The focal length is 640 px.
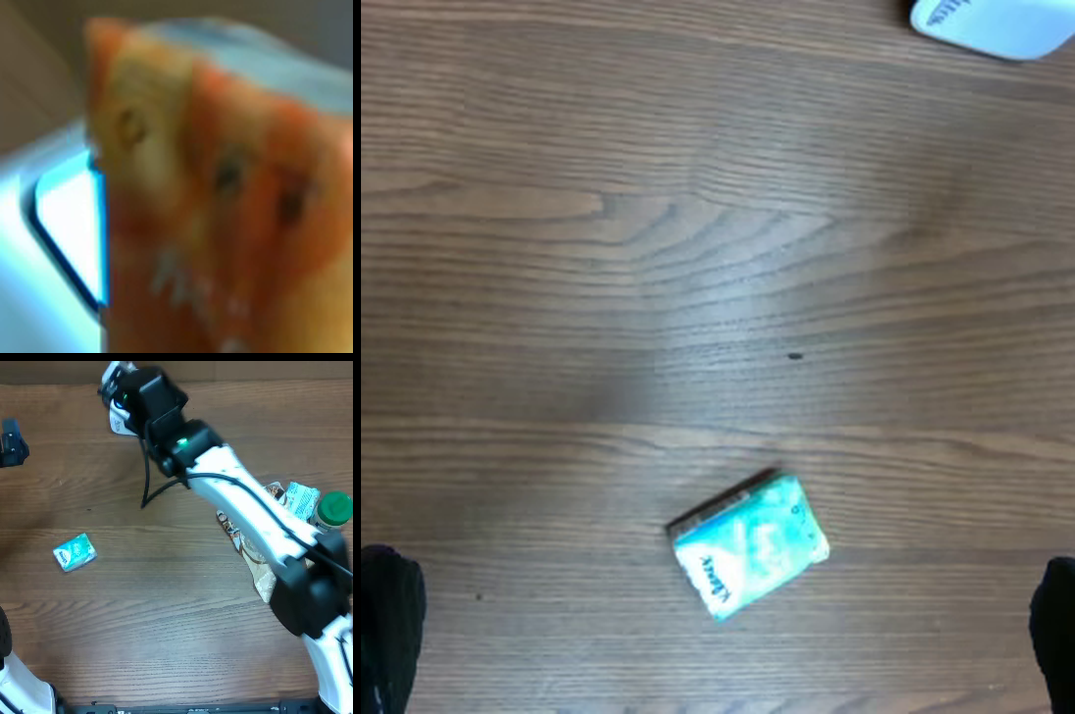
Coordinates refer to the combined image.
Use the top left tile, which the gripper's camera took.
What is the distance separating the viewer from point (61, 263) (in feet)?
0.906

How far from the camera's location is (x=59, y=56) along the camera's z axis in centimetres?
40.9

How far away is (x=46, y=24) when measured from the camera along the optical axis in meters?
0.415

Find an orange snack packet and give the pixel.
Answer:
(249,226)

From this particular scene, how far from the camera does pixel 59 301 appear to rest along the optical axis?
277mm

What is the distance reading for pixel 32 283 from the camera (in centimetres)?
27.9

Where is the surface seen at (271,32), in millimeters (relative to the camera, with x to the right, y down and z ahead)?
(49, -72, 326)

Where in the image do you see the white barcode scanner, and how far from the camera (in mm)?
(14, 295), 288 mm

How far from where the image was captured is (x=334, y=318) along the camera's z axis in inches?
2.93

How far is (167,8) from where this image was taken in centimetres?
36.4

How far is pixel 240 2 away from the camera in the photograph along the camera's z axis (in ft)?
1.083
